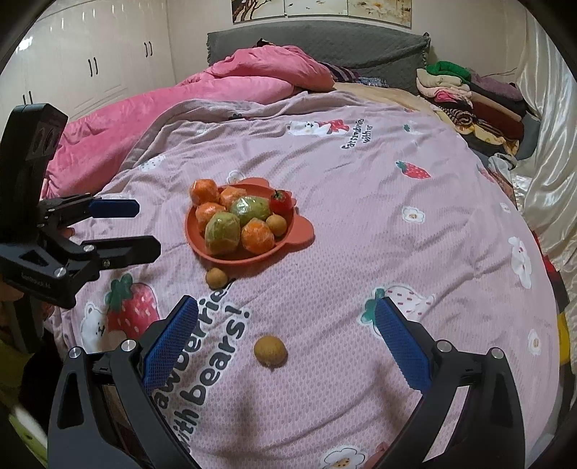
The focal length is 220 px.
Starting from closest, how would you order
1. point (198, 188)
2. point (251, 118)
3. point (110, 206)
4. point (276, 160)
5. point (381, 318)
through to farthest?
1. point (381, 318)
2. point (110, 206)
3. point (198, 188)
4. point (276, 160)
5. point (251, 118)

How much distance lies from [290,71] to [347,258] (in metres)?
0.94

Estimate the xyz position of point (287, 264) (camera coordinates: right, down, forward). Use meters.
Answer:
(0.001, 0.027, 0.220)

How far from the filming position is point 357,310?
0.593ft

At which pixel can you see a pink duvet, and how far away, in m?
[216,87], 0.526 m

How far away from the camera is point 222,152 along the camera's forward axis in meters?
0.40

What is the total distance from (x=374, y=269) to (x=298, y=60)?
3.361ft

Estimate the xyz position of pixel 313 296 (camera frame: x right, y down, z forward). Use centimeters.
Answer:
(2.5, 5.3, 19.5)

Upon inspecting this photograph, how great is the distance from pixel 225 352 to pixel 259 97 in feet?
2.39

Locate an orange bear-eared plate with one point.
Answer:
(301, 232)

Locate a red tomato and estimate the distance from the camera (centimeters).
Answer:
[280, 202], 24.8 centimeters

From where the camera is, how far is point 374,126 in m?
0.52

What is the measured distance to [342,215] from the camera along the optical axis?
0.27m

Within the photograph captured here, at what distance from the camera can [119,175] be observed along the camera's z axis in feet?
1.26

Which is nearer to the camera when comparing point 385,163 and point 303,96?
point 385,163

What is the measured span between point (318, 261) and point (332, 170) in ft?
0.61

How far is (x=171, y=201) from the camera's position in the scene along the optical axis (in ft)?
1.02

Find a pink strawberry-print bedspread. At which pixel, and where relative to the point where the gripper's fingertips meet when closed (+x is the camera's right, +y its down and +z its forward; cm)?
(360, 253), offset (7.7, -2.0, 9.2)

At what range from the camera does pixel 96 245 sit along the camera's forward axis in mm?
90

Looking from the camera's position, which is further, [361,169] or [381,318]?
[361,169]

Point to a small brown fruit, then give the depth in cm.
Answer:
(276, 223), 24.7 cm

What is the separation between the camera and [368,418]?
4.49 inches
